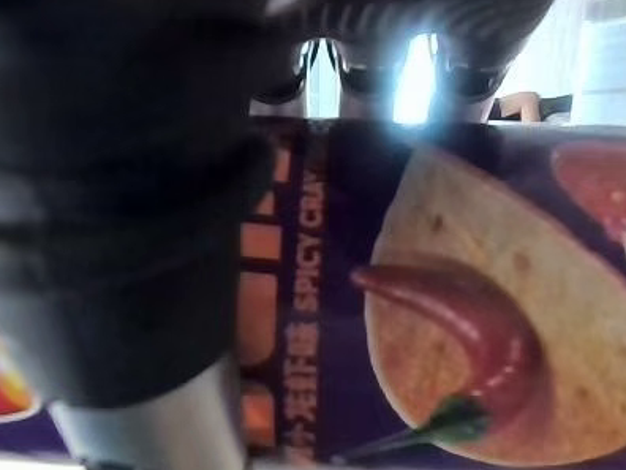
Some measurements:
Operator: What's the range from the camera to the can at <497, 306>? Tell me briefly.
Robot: Estimated at 82mm.
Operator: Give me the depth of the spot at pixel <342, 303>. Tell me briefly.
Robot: Roughly 81mm from the viewpoint.
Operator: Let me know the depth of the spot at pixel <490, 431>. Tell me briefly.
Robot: 82mm, roughly.
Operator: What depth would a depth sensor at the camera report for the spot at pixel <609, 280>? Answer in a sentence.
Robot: The spot at pixel <609, 280> sits about 83mm away.
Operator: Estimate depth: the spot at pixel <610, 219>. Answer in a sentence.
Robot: I'd estimate 85mm.
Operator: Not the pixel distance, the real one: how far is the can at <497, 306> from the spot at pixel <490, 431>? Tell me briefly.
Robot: approx 22mm
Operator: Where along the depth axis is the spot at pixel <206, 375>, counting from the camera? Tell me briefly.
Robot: About 64mm from the camera.
